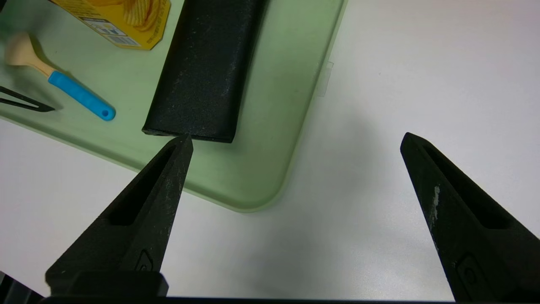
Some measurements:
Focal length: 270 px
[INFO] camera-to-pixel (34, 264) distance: 26.1 cm
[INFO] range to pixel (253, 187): 22.5 cm
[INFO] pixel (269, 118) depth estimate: 23.1 cm
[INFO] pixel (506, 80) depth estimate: 19.8 cm
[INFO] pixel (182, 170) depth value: 10.7 cm
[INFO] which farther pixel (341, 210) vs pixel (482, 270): pixel (341, 210)
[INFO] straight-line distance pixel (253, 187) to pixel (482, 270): 17.1 cm
